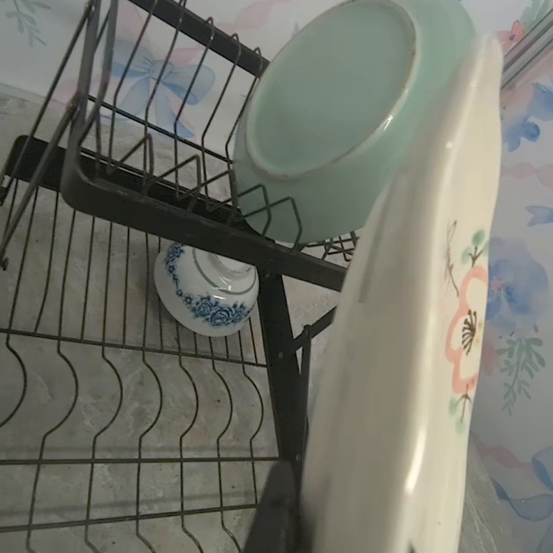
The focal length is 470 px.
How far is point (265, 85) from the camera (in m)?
0.354
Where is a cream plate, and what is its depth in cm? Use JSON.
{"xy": [383, 474], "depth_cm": 6.5}
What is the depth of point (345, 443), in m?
0.072
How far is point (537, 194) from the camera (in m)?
0.767
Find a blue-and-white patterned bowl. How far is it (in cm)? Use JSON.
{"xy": [206, 285], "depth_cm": 45.6}
